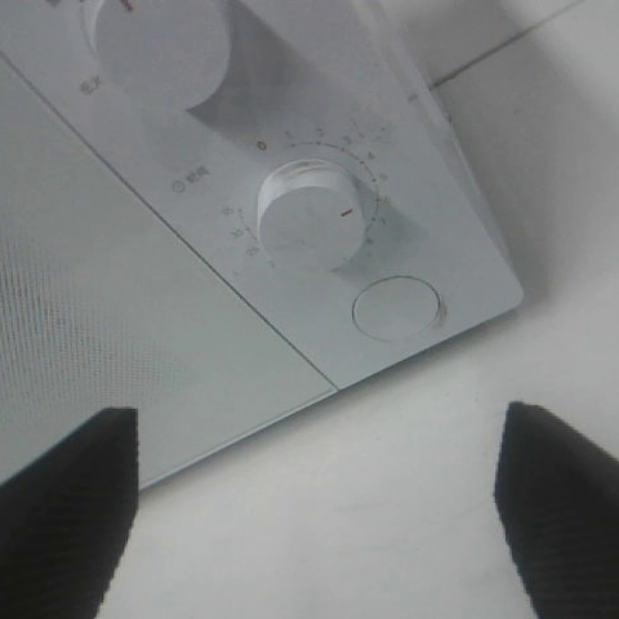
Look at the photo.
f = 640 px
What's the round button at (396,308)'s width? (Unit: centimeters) around 3.5 centimetres
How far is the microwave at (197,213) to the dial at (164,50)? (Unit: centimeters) around 6.6 centimetres
